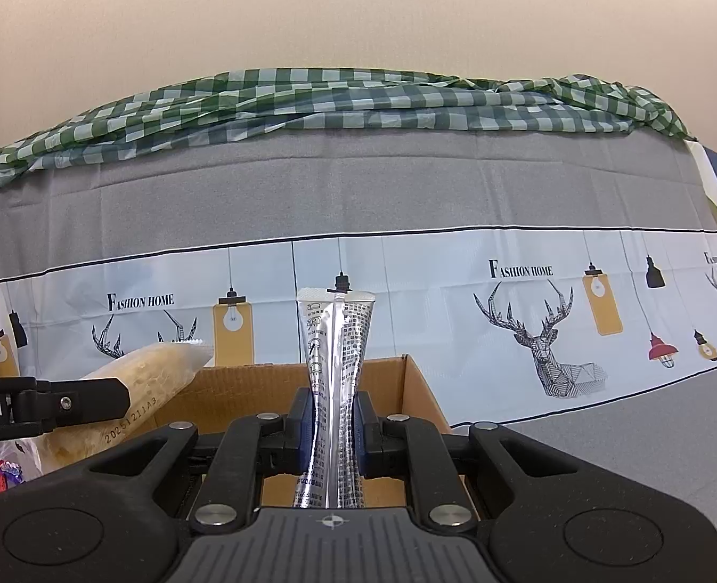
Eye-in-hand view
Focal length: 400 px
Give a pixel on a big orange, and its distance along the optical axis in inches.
No big orange in view, so I can't say.
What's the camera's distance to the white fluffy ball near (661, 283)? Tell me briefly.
This photo doesn't show any white fluffy ball.
